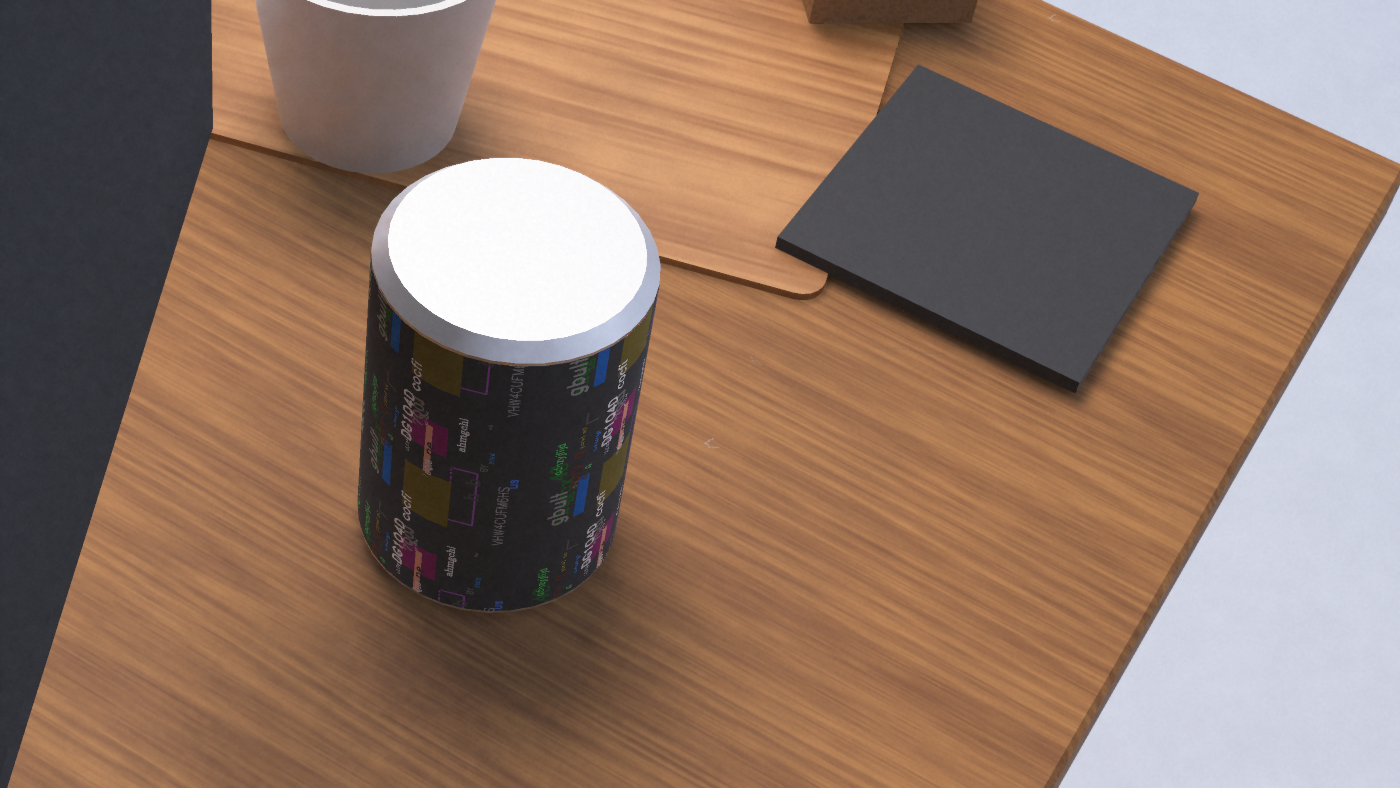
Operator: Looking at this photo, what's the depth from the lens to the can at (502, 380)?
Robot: ~0.598 m
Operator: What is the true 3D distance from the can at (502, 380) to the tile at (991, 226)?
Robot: ~0.252 m
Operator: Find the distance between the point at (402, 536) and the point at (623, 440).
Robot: ~0.067 m
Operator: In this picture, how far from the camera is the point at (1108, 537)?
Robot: ~0.724 m
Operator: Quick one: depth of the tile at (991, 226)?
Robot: ~0.797 m
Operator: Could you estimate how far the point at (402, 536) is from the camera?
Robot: ~0.656 m
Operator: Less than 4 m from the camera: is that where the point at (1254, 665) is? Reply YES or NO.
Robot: YES
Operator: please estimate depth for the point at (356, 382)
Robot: ~0.724 m
